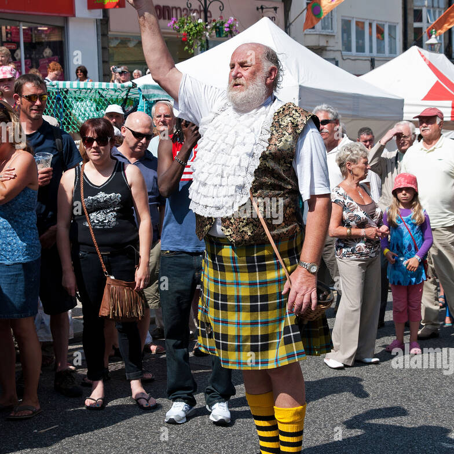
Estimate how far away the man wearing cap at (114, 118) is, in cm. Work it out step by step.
Opposite edges: (106, 108), (121, 133)
Physical size ≈ 32.5 cm
Apparent size = √((121 - 106)² + (133 - 108)²) = 29 px
Focal length ≈ 820 px
Depth = focal length · physical size / apparent size = 820 · 32.5 / 29 = 919.0 cm
